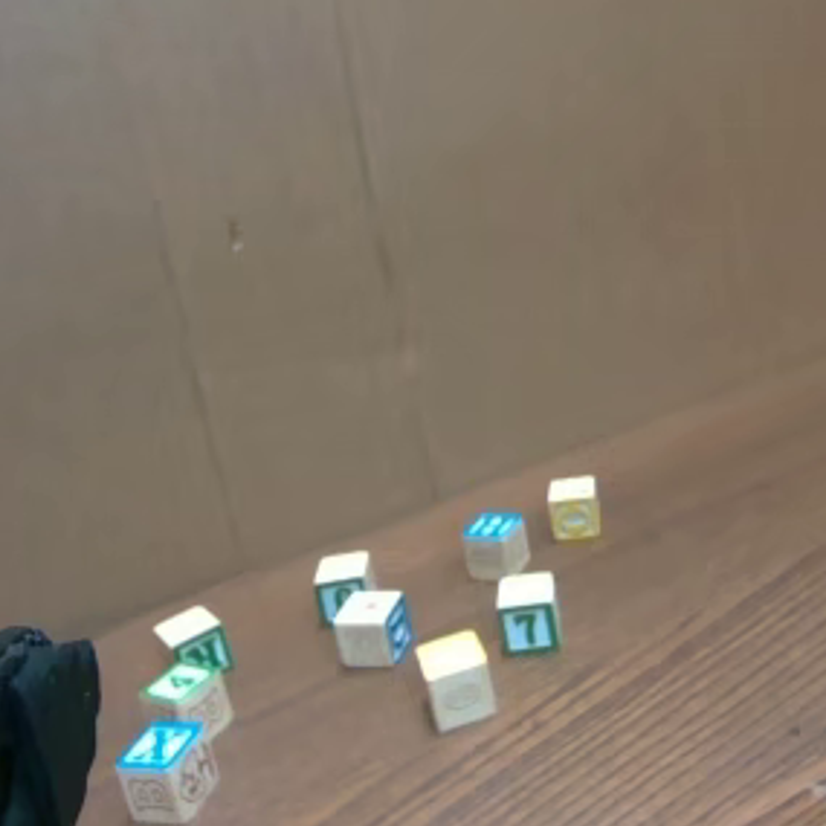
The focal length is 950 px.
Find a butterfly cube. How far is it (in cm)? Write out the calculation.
Location: (369, 621)
Opposite edges: (337, 628), (410, 628)
Size in pixels = 410 − 337 = 73 px
Physical size ≈ 3.9 cm
Distance = focal length × physical size / size in pixels = 950 × 3.9 / 73 = 50.8 cm
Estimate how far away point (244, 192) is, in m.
0.602
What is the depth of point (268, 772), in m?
0.445
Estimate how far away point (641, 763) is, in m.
0.411
